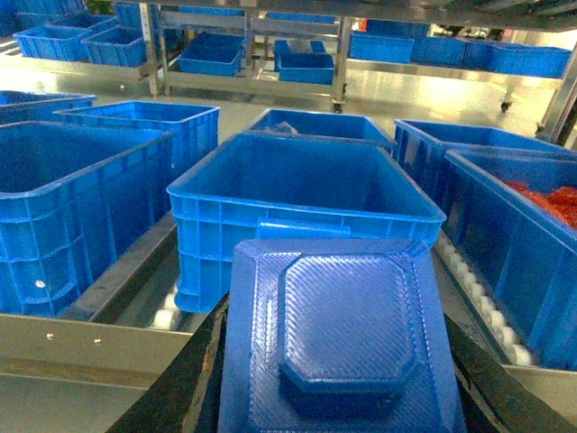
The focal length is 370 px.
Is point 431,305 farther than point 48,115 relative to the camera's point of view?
No

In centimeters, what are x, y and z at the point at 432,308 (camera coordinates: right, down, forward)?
(2.7, 1.7, 7.3)

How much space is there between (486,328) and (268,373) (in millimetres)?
542

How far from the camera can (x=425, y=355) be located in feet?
0.227

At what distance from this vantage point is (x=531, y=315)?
0.456 meters

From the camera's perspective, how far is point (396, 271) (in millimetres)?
68

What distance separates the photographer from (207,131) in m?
1.119

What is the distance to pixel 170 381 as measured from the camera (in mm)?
63

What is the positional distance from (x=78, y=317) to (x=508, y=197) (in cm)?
57.3

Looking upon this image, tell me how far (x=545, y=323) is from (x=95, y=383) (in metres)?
0.540

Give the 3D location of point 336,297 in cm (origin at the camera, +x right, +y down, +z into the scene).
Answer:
(0.7, 1.3, 6.5)

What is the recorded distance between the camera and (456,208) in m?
0.728

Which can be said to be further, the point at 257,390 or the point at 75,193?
the point at 75,193

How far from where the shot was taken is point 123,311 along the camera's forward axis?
1.586 feet

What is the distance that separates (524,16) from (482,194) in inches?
26.03

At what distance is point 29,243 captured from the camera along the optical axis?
0.391 meters

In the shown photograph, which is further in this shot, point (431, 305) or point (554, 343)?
point (554, 343)
